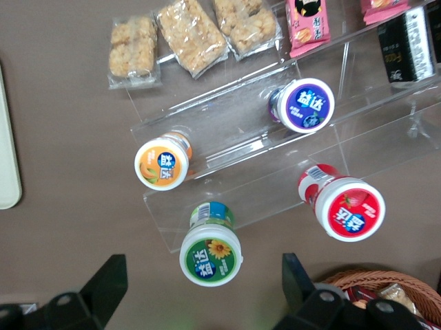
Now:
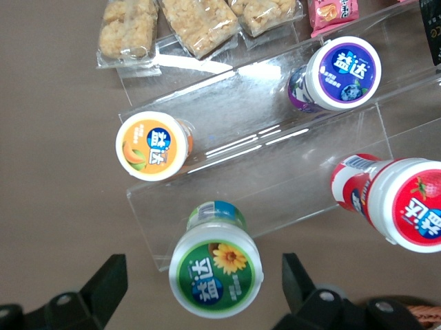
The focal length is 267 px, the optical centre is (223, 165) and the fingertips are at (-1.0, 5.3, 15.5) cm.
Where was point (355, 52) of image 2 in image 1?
[314, 90]
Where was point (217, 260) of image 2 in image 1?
[211, 250]
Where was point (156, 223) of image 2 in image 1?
[167, 219]
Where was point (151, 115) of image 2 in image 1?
[160, 143]
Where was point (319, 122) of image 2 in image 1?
[289, 139]
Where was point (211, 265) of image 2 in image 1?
[207, 253]
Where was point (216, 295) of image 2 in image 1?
[211, 272]
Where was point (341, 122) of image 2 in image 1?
[306, 139]
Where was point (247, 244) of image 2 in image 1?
[231, 239]
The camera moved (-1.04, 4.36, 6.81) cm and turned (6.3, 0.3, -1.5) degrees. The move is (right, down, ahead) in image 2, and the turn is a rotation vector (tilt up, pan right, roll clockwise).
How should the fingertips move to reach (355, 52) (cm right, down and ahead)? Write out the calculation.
In image 1: (314, 90)
Lens distortion: small
Without the rotation = (314, 90) rotated by (-6.3, -0.3, 1.5) degrees = (312, 123)
Shift in y = 123 - 52 = 71 px
Pixels from centre = 123 - 165 = -42 px
Depth = (focal length * move down - pixels from centre * move ahead) / shift = (267 * 4.36 - (-42) * 6.81) / 71 = (1164.12 - (-286.02)) / 71 = 1450.14 / 71 = 20.4 cm
Right of the camera ~ 10.2 cm
Down from the camera ~ -8.8 cm
Offset = (right, down, depth) - fingertips = (10.2, -8.8, 20.4) - (-1.0, 5.3, 15.5) = (11.2, -14.1, 4.9) cm
Between the fingers? no
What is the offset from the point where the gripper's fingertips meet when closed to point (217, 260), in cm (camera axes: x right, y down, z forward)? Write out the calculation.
In image 1: (211, 250)
Lens distortion: small
Without the rotation = (211, 250) rotated by (-6.3, -0.3, 1.5) degrees = (206, 283)
Shift in y = 283 - 260 = 23 px
Pixels from centre = 283 - 165 = 118 px
Depth = (focal length * move down - pixels from centre * move ahead) / shift = (267 * 4.36 - 118 * 6.81) / 23 = (1164.12 - 803.58) / 23 = 360.54 / 23 = 15.7 cm
Right of the camera = (x - centre x) * depth / focal length = (217 - 223) * 15.7 / 267 = -0.4 cm
Down from the camera = (y - centre y) * depth / focal length = (260 - 165) * 15.7 / 267 = 5.6 cm
Offset = (right, down, depth) - fingertips = (-0.4, 5.6, 15.7) - (-1.0, 5.3, 15.5) = (0.6, 0.3, 0.2) cm
Between the fingers? yes
